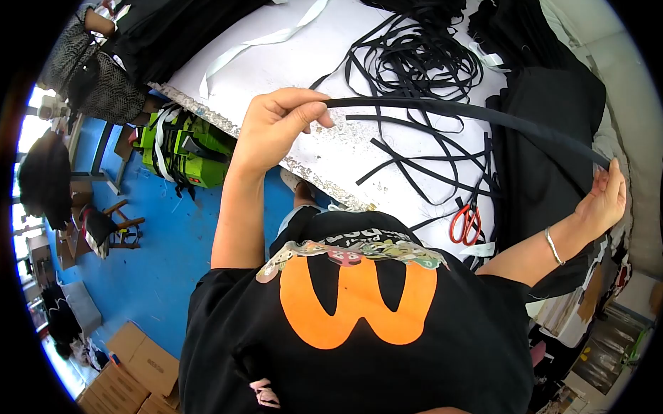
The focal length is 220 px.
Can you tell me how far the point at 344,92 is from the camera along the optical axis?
459mm

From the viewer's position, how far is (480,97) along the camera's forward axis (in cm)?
46.5

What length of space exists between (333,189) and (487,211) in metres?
0.437

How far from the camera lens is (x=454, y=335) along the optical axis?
14.9cm

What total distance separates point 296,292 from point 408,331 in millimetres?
106

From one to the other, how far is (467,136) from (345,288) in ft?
1.751

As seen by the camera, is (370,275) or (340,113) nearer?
(370,275)

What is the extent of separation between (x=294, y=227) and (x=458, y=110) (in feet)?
0.980

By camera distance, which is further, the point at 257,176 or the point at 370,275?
the point at 257,176

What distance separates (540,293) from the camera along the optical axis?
34.1 centimetres

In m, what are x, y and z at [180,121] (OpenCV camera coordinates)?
(-0.650, -0.360, 0.714)

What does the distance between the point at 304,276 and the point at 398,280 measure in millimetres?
89

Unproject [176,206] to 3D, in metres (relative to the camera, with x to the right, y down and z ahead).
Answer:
(-1.161, -0.002, 1.321)

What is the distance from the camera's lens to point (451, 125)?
1.556 feet

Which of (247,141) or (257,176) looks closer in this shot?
(247,141)

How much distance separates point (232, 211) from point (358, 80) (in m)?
0.414

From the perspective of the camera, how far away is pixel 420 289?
0.185 metres

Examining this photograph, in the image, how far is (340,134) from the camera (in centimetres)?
46.9

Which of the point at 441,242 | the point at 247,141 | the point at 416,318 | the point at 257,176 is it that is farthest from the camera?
the point at 441,242

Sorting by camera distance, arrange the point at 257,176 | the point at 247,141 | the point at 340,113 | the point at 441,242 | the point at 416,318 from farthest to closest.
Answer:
the point at 441,242 > the point at 340,113 > the point at 257,176 > the point at 247,141 > the point at 416,318

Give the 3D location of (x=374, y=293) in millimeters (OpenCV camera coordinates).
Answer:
(38, 78, 183)

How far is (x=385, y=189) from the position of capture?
48.0 centimetres

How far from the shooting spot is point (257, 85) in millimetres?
456
